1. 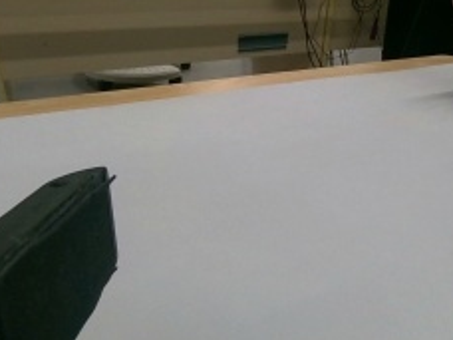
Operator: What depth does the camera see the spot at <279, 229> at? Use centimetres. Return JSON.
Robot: {"estimate_cm": 27}
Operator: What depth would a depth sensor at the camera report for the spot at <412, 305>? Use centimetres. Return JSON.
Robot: {"estimate_cm": 21}
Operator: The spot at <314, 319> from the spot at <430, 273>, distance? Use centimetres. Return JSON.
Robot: {"estimate_cm": 8}
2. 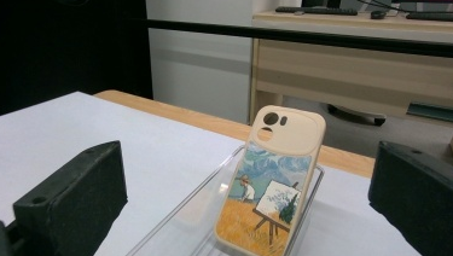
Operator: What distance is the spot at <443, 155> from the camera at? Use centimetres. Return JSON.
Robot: {"estimate_cm": 158}
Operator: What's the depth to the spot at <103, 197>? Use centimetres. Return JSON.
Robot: {"estimate_cm": 7}
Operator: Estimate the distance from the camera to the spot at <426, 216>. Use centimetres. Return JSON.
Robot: {"estimate_cm": 7}
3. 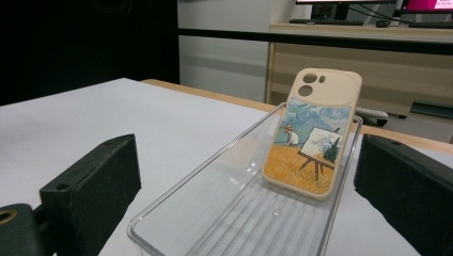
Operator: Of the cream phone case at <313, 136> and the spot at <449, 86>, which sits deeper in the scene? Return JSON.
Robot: {"estimate": "spot at <449, 86>"}
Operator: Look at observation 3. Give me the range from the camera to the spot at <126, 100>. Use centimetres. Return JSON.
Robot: {"estimate_cm": 53}
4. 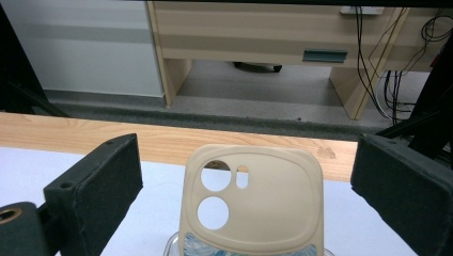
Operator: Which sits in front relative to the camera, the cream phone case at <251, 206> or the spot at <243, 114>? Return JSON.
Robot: {"estimate": "cream phone case at <251, 206>"}
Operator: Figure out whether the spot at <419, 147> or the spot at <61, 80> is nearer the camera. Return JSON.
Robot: {"estimate": "spot at <419, 147>"}
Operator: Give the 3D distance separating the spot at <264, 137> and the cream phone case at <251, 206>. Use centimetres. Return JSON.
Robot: {"estimate_cm": 23}
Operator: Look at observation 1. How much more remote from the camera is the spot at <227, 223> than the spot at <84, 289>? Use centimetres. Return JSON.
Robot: {"estimate_cm": 19}
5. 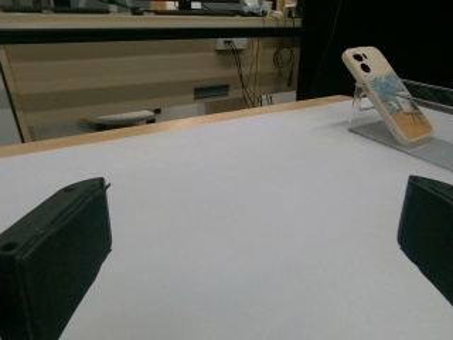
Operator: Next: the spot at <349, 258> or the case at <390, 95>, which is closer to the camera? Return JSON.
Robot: {"estimate": "spot at <349, 258>"}
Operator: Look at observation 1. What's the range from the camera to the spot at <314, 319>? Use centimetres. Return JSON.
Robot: {"estimate_cm": 21}
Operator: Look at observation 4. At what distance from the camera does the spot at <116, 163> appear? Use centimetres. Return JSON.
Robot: {"estimate_cm": 7}
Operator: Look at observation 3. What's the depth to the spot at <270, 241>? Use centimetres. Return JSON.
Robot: {"estimate_cm": 20}
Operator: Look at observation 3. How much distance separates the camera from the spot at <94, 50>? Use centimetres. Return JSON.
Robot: {"estimate_cm": 142}
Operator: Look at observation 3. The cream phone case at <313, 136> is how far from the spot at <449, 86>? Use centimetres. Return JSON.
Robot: {"estimate_cm": 126}
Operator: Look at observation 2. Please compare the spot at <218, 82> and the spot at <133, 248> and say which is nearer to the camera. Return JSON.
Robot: {"estimate": "spot at <133, 248>"}
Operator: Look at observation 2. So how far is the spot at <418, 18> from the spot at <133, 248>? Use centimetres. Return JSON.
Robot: {"estimate_cm": 152}
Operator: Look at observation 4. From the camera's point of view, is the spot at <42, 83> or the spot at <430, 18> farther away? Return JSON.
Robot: {"estimate": "spot at <42, 83>"}
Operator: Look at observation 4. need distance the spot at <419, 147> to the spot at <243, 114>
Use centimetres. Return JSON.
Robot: {"estimate_cm": 91}
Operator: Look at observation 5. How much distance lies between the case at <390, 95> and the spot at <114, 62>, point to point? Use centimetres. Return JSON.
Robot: {"estimate_cm": 122}
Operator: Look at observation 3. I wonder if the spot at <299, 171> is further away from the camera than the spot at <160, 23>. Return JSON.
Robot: {"estimate": false}
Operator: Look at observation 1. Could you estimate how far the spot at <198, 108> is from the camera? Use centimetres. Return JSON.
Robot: {"estimate_cm": 43}
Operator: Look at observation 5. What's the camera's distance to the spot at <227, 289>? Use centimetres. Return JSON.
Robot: {"estimate_cm": 21}
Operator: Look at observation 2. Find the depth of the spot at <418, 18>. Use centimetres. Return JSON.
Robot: {"estimate_cm": 124}
